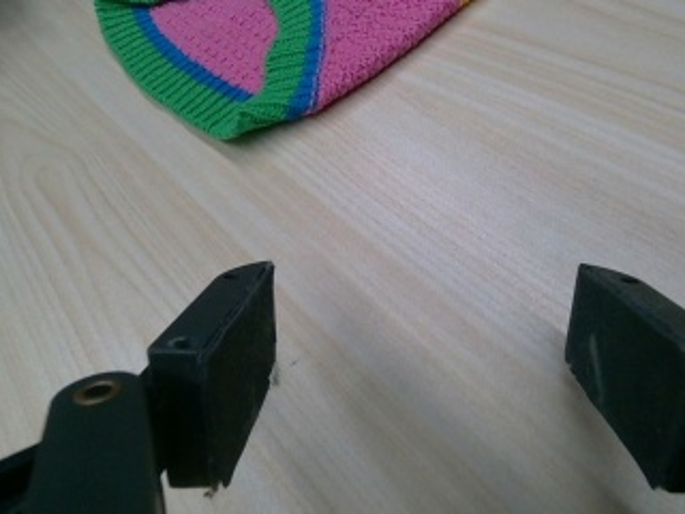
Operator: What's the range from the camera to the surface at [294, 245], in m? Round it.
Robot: Approximately 0.14m.
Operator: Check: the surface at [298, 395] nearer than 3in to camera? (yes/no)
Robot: No
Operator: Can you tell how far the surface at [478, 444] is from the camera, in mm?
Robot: Somewhere near 103mm.
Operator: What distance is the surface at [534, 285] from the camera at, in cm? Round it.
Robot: It's roughly 12cm from the lens.
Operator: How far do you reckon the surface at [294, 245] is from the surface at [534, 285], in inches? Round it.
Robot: About 3in apart.
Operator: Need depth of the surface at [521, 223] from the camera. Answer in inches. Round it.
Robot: Close to 5in.
